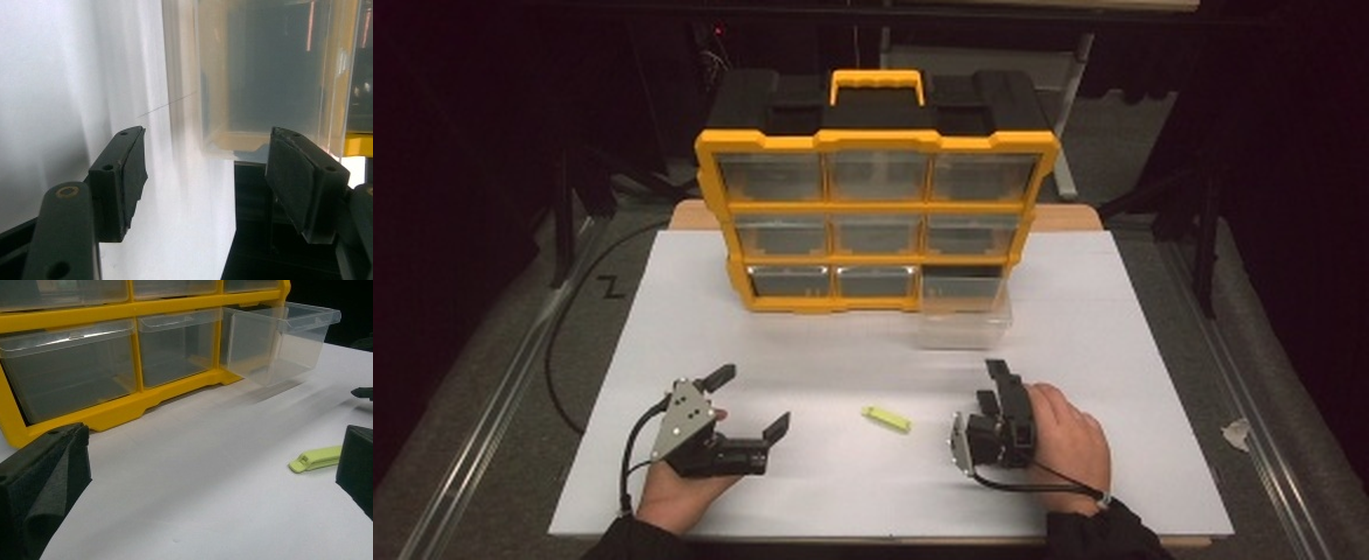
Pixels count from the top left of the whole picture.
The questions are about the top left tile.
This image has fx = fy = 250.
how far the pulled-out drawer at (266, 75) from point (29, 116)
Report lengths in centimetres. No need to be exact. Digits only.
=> 19
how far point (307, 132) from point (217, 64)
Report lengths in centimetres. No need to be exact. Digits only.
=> 10
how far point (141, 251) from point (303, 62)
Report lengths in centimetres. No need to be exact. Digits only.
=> 18
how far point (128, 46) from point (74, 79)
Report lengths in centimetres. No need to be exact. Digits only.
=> 4
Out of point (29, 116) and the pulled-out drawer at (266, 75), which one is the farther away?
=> pulled-out drawer at (266, 75)
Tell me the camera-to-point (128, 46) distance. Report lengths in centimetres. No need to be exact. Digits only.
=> 13
